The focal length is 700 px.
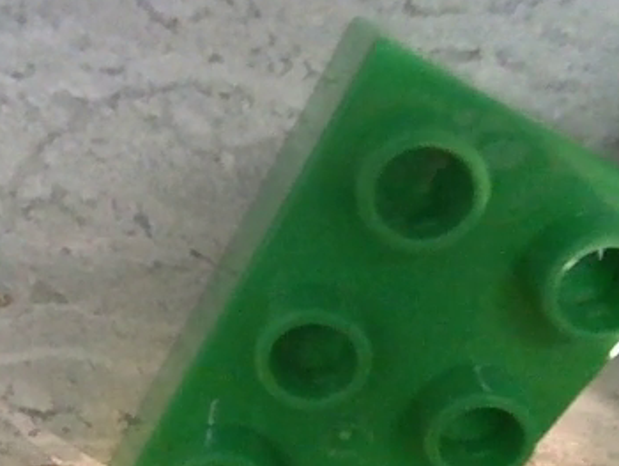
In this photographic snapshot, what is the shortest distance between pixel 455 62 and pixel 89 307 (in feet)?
0.16

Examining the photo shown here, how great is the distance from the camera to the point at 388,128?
5.1cm

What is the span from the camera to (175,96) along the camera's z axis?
0.07 metres

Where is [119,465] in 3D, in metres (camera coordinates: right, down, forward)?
(-0.020, 0.025, 0.073)

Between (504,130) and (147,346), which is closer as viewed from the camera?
(504,130)

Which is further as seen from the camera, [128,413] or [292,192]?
[128,413]

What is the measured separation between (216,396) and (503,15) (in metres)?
0.04

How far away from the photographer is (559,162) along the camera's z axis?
5.2 cm

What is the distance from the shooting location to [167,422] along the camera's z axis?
0.203 feet

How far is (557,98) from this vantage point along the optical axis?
7.2cm

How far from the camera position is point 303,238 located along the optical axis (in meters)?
0.06

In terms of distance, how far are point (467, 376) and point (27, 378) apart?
5.4 centimetres

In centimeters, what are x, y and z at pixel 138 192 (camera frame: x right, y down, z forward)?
(-1.9, -0.4, 7.4)

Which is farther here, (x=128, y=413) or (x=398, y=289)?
(x=128, y=413)

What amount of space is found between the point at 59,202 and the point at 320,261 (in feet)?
0.11

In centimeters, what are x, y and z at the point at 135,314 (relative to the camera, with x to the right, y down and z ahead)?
(-2.0, 1.0, 8.0)

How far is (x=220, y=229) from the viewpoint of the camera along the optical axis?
76 mm

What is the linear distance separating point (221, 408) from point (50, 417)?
35 millimetres

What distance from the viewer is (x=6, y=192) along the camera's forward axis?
0.242ft

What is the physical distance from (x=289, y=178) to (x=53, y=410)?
0.161ft

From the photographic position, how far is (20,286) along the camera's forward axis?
0.08 metres
